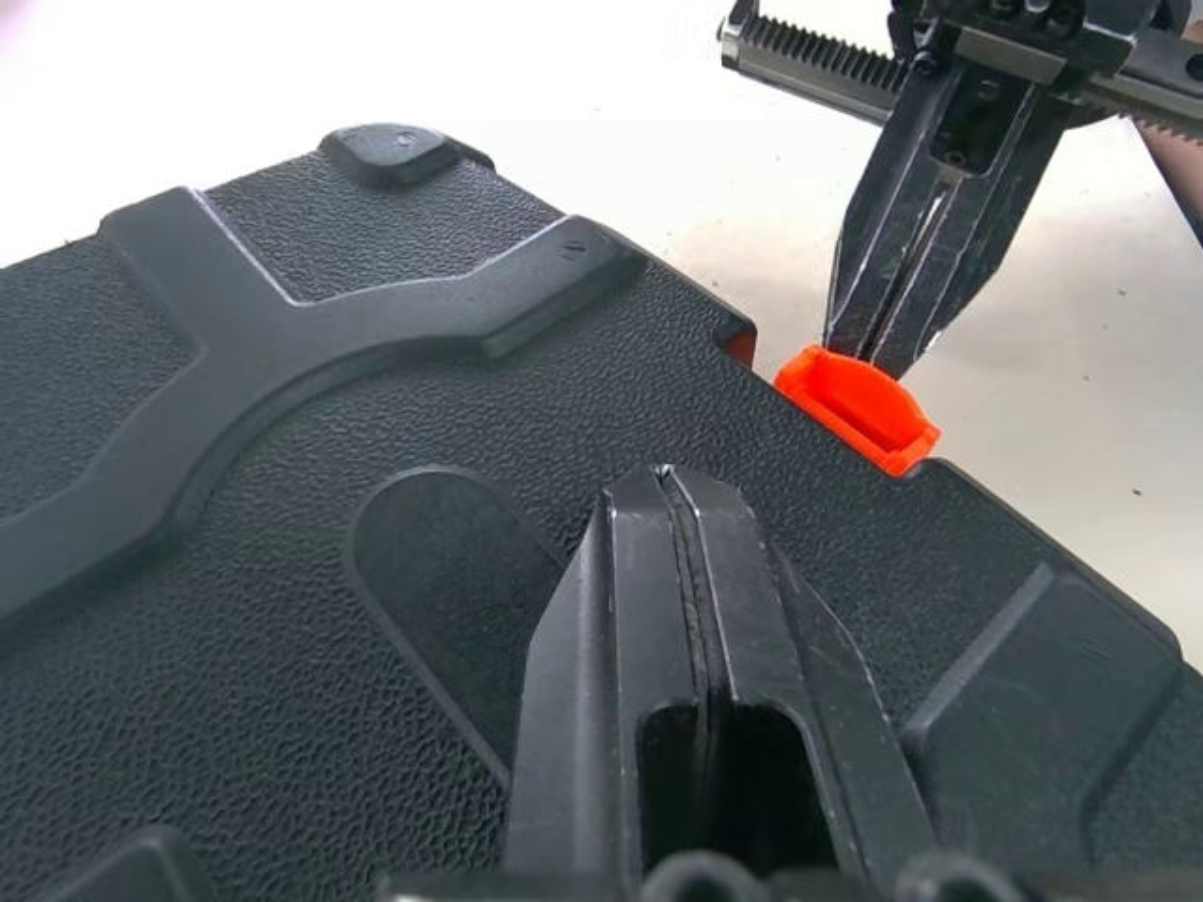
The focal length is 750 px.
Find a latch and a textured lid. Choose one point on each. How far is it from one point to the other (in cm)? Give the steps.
Latch: at (861, 404), depth ≈ 12.7 cm
Textured lid: at (376, 621), depth ≈ 9.5 cm
Offset across the image ≈ 7.9 cm
Depth offset = 12.7 - 9.5 = 3.2 cm
Total distance = √(offset across the image² + depth offset²) = √(7.9² + 3.2²) = 8.5 cm
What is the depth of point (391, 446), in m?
0.111
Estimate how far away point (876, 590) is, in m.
0.100
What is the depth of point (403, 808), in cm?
8.2
